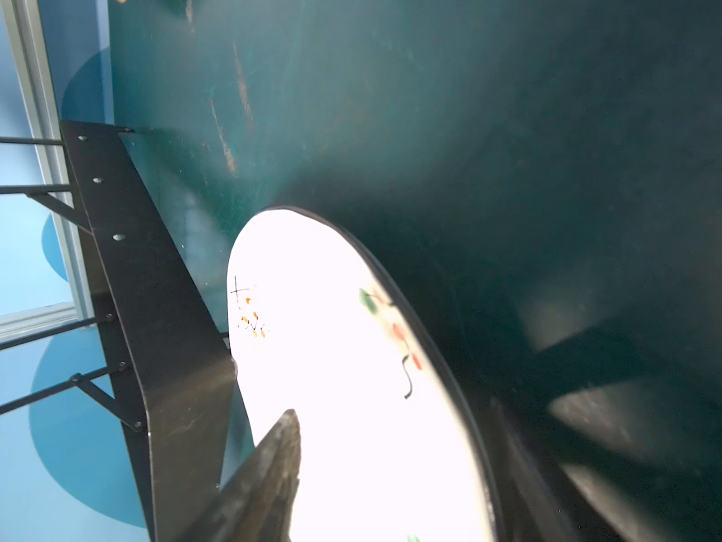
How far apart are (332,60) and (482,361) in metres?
0.121

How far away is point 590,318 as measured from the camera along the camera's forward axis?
7.3 centimetres

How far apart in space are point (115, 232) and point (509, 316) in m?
0.326

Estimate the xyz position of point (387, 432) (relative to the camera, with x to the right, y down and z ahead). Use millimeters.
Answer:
(11, 59, 124)

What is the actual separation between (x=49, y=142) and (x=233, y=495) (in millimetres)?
587

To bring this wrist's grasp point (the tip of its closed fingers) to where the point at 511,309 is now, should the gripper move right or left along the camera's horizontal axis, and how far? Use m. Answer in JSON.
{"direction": "right", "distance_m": 0.038}

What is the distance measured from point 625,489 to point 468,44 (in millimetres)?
118

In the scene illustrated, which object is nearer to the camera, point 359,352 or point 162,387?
point 359,352

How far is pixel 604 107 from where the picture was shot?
62 mm

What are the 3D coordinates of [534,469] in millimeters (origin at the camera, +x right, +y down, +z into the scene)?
(37, 40, 65)

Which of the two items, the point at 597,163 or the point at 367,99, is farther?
the point at 367,99

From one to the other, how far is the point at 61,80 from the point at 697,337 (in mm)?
664

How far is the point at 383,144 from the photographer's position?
4.33 inches

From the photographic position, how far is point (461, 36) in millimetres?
81

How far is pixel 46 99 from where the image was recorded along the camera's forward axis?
42.6 cm

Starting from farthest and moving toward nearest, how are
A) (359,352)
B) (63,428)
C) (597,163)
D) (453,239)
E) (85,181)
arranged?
1. (63,428)
2. (85,181)
3. (359,352)
4. (453,239)
5. (597,163)

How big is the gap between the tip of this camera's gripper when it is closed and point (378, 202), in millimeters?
72

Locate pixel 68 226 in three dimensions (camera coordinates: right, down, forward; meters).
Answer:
(-0.540, -0.080, 0.608)

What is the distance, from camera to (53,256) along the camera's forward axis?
0.697 m

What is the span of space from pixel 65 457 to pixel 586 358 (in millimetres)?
1003

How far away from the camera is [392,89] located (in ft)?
0.333

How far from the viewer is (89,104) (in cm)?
48.7

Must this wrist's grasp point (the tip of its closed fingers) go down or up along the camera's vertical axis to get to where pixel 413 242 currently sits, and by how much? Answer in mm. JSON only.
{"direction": "up", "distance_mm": 54}

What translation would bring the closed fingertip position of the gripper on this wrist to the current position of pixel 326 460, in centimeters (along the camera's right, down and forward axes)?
(-2.5, 5.1, 7.5)

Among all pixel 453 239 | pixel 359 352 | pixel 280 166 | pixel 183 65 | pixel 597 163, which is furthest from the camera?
pixel 183 65

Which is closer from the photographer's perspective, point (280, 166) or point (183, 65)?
point (280, 166)

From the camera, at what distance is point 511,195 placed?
8.0 centimetres
